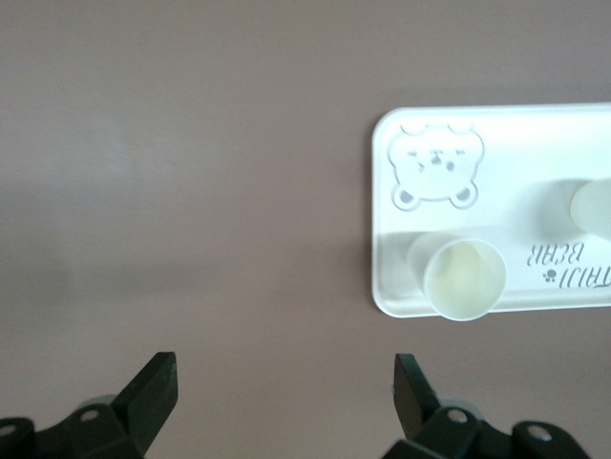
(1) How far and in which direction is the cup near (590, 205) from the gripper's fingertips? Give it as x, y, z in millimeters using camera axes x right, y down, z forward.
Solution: (303, -92, 217)
